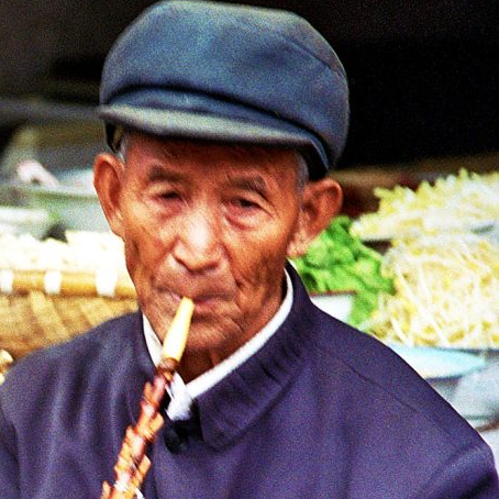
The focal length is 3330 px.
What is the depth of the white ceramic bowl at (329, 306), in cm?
728.9
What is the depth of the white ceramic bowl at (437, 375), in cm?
680.9
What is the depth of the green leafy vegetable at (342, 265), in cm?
777.3
